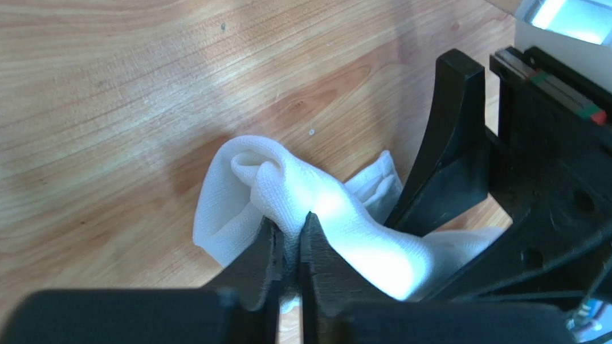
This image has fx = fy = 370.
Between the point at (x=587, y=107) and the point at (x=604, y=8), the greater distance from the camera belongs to the point at (x=587, y=107).
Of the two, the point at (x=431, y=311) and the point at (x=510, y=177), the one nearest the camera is the point at (x=431, y=311).
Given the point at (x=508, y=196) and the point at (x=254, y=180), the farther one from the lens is the point at (x=508, y=196).
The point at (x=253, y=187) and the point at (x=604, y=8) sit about 11cm from each other.
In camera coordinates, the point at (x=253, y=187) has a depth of 13cm.
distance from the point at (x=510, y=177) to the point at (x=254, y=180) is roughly 13cm
